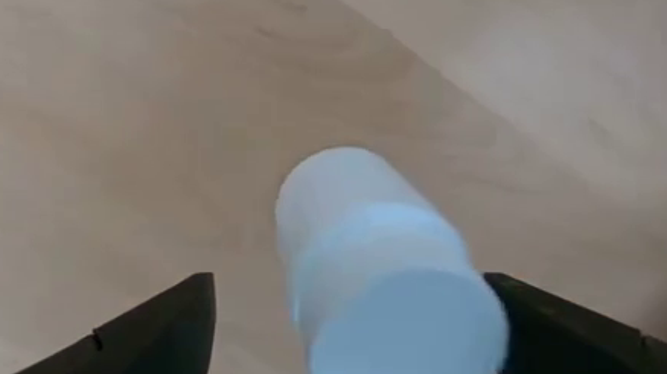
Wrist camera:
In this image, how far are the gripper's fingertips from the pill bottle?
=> 2.7 centimetres
